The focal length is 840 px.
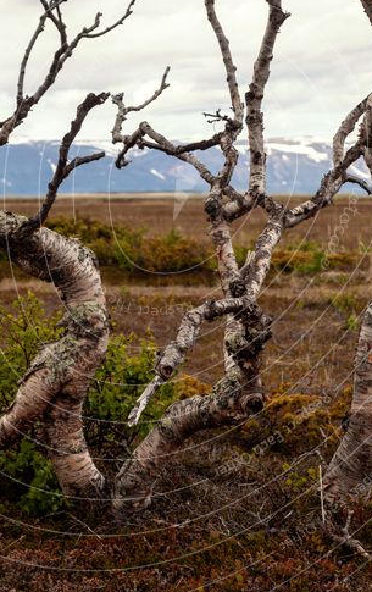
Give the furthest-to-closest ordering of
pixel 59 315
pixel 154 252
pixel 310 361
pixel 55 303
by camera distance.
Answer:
1. pixel 154 252
2. pixel 55 303
3. pixel 310 361
4. pixel 59 315

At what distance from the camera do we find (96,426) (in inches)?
367

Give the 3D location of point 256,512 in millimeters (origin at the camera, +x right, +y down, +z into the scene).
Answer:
(708, 2147, 8594)

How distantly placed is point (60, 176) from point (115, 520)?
12.4ft

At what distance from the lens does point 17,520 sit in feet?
27.6

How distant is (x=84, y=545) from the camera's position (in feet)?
26.0

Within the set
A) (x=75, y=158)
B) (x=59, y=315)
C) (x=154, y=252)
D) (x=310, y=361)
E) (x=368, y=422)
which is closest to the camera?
(x=75, y=158)

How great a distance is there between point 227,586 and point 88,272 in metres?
2.89

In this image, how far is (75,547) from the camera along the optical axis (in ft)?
26.0

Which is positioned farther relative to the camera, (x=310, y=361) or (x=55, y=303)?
(x=55, y=303)

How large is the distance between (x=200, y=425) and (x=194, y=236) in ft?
106

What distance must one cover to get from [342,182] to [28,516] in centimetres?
466

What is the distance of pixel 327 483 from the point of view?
828 centimetres

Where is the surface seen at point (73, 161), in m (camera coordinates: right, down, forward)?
(-0.83, -0.99, 6.13)

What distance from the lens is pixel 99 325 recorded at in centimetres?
733

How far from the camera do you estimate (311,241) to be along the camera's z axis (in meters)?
32.0

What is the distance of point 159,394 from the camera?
9.53 m

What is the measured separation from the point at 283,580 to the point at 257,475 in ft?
7.48

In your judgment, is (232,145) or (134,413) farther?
(232,145)

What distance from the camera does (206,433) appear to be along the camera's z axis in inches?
434

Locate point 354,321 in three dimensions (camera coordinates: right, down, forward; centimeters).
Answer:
(351, 52, 1756)

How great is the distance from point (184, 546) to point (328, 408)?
354 cm

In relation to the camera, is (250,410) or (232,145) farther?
(232,145)
